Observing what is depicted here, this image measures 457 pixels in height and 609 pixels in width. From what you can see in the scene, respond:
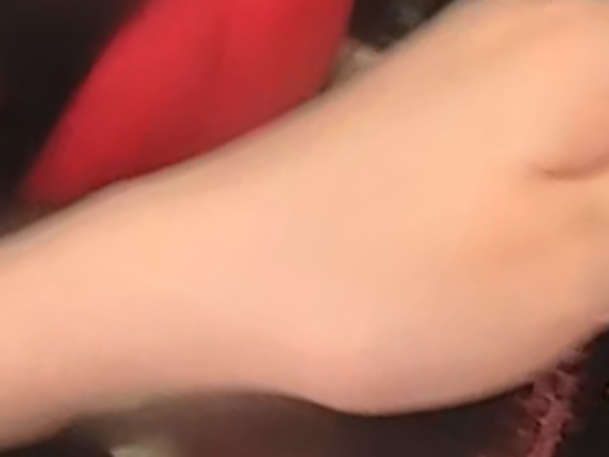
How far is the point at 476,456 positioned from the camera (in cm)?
26.3

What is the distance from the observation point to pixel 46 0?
306mm

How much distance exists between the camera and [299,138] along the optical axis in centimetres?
18.5

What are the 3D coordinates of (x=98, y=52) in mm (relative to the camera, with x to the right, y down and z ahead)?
(-63, -54, 312)

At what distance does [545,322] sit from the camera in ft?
0.534

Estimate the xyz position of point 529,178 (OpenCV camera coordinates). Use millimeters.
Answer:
(33, -7, 160)

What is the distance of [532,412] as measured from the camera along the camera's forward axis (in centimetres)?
26.1

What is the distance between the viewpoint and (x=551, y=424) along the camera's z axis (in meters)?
0.260

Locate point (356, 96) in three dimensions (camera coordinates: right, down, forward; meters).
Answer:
(0.009, -0.023, 0.184)

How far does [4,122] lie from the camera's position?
309mm

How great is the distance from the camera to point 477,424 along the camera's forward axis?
0.264 meters

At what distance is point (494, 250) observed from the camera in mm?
161
